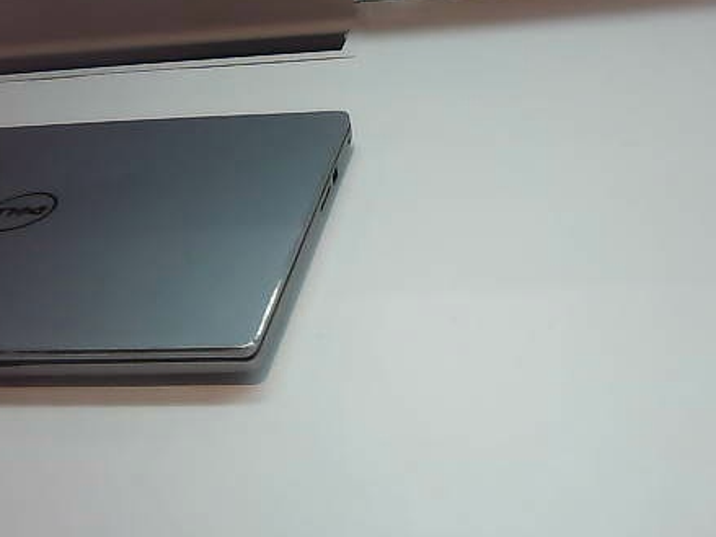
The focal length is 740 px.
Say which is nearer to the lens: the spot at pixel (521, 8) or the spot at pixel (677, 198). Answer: spot at pixel (677, 198)
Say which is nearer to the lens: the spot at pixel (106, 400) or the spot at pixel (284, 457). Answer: spot at pixel (284, 457)
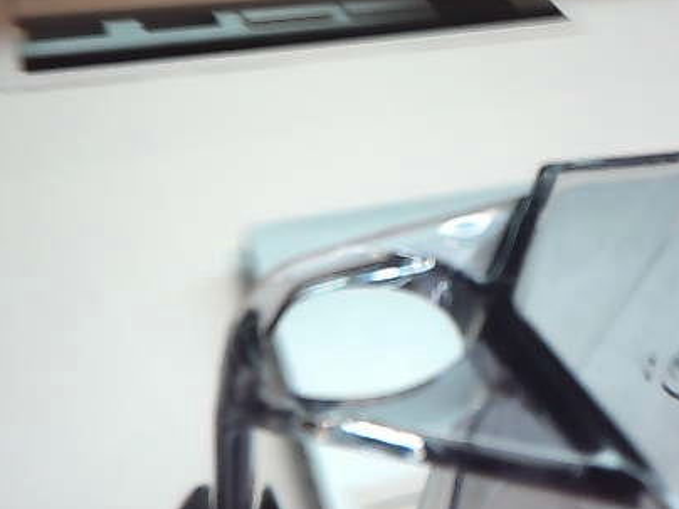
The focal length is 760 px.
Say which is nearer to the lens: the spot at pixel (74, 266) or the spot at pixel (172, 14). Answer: spot at pixel (74, 266)
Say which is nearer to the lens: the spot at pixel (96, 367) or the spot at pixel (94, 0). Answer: spot at pixel (96, 367)
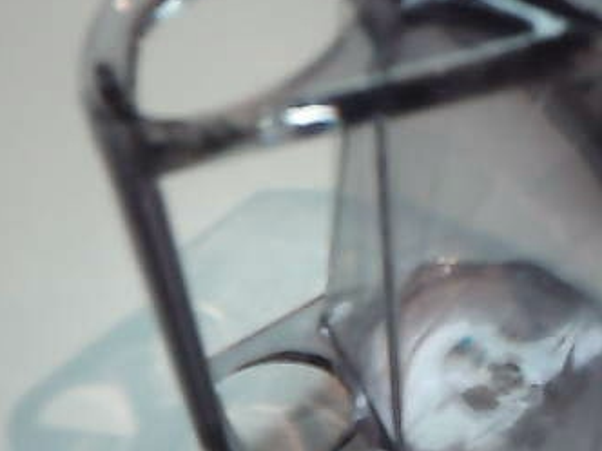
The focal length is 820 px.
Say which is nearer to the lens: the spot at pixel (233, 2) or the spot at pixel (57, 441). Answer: spot at pixel (57, 441)
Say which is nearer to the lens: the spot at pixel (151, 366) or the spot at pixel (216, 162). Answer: spot at pixel (151, 366)
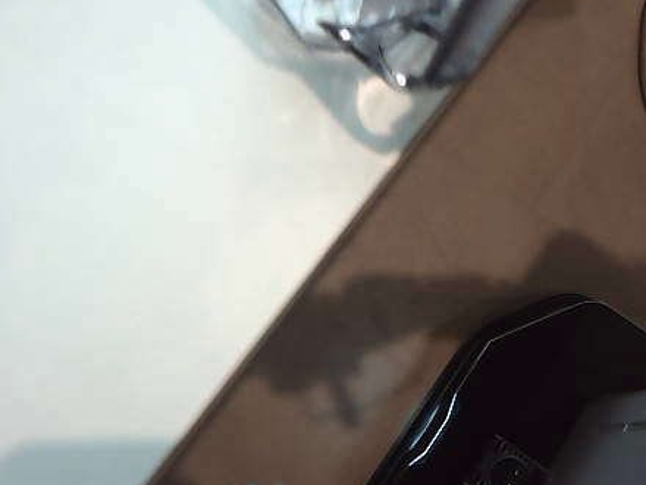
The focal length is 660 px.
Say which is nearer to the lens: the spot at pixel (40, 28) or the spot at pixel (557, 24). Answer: spot at pixel (40, 28)
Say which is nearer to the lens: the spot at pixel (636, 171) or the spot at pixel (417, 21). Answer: spot at pixel (417, 21)
